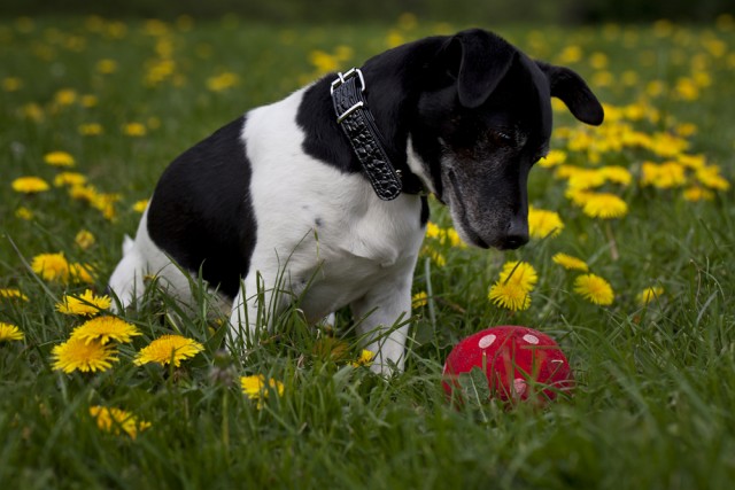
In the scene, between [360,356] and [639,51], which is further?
[639,51]

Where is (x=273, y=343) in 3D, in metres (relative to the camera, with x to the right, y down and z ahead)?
(-0.25, 0.26, 2.18)

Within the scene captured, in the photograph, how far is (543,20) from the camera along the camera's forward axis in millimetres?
15195

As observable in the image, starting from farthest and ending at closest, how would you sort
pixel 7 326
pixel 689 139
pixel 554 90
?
pixel 689 139 > pixel 554 90 > pixel 7 326

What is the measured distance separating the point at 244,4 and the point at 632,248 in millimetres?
12222

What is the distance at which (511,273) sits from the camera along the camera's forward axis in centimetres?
249

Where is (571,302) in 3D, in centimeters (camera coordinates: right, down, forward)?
(70, 20, 279)

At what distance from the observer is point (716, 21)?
15.7 metres

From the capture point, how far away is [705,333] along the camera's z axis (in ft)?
7.25

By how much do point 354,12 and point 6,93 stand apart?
30.1 feet

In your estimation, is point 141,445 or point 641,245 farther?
point 641,245

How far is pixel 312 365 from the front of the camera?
2113 mm

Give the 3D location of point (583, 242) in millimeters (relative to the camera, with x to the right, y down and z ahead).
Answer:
(895, -10, 3377)

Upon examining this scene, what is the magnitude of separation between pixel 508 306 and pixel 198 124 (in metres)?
3.46

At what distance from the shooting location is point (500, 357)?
2.04 m

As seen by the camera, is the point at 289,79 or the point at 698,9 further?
the point at 698,9

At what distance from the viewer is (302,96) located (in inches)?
95.8

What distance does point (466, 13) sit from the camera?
1462cm

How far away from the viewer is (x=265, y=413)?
1854 millimetres

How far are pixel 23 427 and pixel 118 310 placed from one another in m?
0.66

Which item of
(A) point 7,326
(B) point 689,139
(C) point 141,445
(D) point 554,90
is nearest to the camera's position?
(C) point 141,445

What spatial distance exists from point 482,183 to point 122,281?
52.2 inches

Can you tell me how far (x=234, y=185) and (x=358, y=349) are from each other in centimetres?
60
